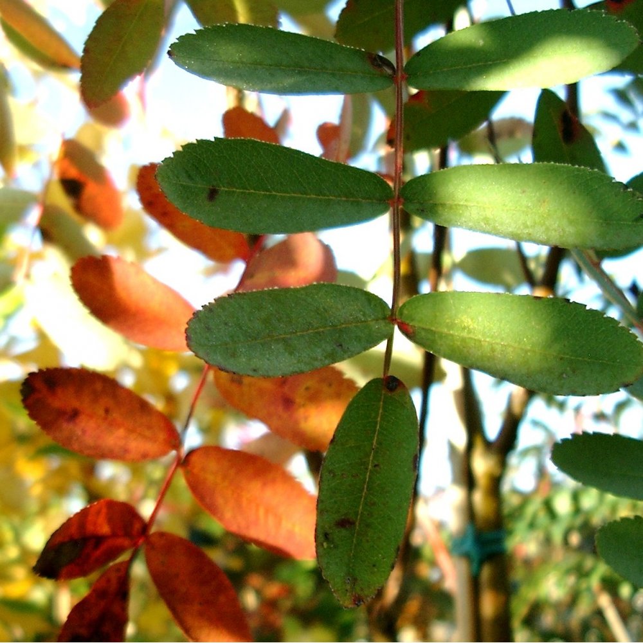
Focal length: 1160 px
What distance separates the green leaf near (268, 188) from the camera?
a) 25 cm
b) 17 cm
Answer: a
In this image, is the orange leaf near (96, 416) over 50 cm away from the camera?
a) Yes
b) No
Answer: b
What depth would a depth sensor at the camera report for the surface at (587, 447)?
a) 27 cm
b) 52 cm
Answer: a
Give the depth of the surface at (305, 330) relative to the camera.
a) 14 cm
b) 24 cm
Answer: b
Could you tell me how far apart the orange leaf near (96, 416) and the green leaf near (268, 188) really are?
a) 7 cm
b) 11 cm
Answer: a
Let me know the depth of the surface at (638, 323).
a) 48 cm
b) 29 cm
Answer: b
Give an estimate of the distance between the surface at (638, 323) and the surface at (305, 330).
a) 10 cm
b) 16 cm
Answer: a
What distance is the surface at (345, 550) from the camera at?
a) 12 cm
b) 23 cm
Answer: b
